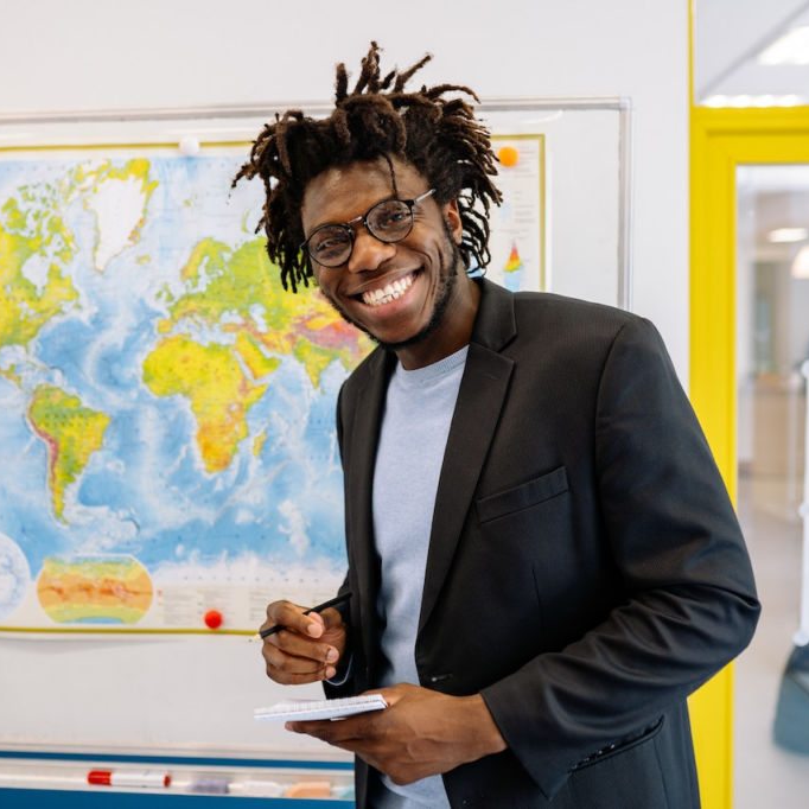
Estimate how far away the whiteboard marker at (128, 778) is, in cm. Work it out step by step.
Opposite edges: (86, 777), (170, 780)
Physical size across the view ≈ 21.9 cm
Apparent size = sqrt((170 - 86)^2 + (780 - 777)^2) = 84 px
Focal length ≈ 750 px
Distance = focal length * physical size / apparent size = 750 * 21.9 / 84 = 195.5 cm
